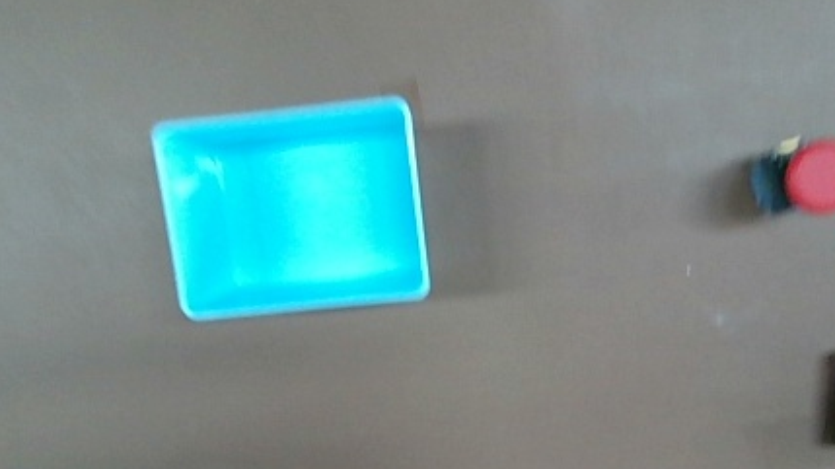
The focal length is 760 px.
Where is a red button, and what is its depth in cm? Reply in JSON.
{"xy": [824, 172], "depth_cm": 40.1}
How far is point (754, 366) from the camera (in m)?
0.497
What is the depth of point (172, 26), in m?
0.470
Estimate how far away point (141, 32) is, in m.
0.472
